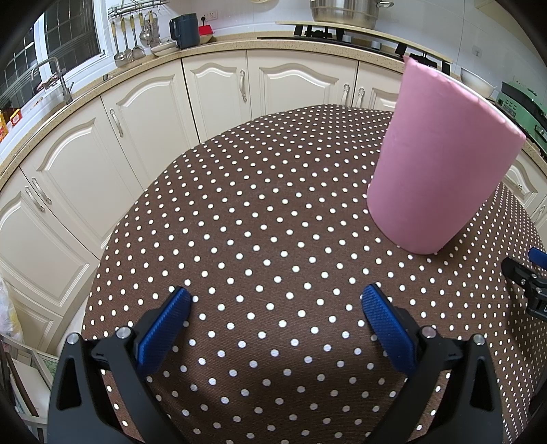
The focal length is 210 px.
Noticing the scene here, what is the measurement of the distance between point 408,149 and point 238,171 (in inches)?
5.07

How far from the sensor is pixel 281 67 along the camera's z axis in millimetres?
555

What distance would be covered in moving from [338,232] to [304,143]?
0.106 metres

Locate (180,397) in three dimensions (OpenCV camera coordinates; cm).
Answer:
(-4.9, 8.7, 7.4)

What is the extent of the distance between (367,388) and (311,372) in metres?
0.033

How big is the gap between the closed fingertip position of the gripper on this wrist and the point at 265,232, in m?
0.033

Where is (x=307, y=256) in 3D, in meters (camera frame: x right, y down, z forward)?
(0.019, 0.016, 0.124)

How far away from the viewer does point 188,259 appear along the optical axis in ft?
0.401

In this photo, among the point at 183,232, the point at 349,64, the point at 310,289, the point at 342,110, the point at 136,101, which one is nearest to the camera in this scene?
the point at 310,289

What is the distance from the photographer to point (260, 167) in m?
0.171

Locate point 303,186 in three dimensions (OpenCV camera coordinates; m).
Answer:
(0.021, -0.032, 0.158)

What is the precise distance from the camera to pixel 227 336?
0.315 ft

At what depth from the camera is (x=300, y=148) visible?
0.618ft

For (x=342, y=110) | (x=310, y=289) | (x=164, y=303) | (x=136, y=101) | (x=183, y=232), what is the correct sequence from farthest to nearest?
(x=136, y=101), (x=342, y=110), (x=183, y=232), (x=310, y=289), (x=164, y=303)

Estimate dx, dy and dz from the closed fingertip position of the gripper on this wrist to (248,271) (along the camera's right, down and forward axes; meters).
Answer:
(-0.015, -0.010, -0.012)

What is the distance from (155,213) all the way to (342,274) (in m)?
0.140

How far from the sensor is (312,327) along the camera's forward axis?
9.9 cm

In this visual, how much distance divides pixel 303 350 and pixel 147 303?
0.305 ft

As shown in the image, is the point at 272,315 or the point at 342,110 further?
the point at 342,110

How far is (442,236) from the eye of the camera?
4.15 inches

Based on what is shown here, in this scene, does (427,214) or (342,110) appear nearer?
(427,214)

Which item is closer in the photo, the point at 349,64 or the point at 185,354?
the point at 185,354

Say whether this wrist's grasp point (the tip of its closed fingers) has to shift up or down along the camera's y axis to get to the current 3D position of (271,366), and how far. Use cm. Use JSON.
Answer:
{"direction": "down", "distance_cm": 3.3}

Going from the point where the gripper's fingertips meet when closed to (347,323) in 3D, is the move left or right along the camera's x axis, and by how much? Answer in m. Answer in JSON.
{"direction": "right", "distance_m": 0.039}

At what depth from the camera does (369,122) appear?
0.757ft

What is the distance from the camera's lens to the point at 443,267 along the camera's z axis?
114 millimetres

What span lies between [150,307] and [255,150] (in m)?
0.157
